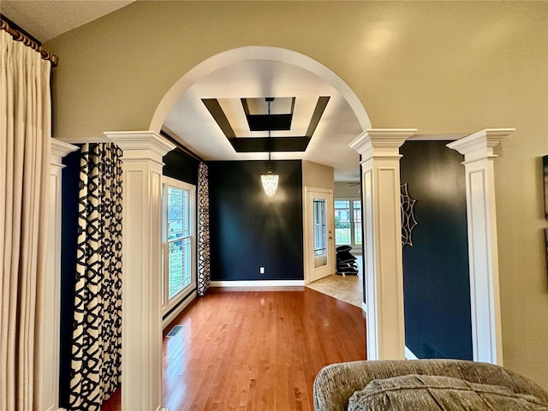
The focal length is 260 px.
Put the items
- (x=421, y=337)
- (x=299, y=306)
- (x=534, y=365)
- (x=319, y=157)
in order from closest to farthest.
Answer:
(x=534, y=365) < (x=421, y=337) < (x=299, y=306) < (x=319, y=157)

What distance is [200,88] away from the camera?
243cm

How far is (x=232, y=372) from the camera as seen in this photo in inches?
98.1

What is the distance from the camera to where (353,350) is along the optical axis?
112 inches

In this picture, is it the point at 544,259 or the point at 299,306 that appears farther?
the point at 299,306

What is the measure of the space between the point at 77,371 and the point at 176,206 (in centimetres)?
287

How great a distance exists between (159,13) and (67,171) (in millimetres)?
1299

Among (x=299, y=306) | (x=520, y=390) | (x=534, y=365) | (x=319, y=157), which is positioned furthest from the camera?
(x=319, y=157)

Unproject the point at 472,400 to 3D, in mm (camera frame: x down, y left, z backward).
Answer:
(565, -575, -741)

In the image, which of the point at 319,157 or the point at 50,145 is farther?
the point at 319,157

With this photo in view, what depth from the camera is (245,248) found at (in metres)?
5.62

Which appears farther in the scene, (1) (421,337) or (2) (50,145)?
(1) (421,337)

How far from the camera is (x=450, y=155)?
2053 millimetres

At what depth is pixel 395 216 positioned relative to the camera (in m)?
1.54

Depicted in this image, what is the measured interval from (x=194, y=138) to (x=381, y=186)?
3.23 metres

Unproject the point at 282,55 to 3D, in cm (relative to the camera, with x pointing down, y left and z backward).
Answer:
(-97, -5, -166)

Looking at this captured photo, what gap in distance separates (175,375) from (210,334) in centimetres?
87

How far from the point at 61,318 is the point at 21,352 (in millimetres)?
602

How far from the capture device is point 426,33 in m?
1.60

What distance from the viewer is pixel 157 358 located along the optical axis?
1612mm

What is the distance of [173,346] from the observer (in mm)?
3021

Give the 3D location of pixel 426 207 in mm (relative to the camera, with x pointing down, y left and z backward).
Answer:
(19, -1386, -2316)

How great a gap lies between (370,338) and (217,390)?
1.49 metres
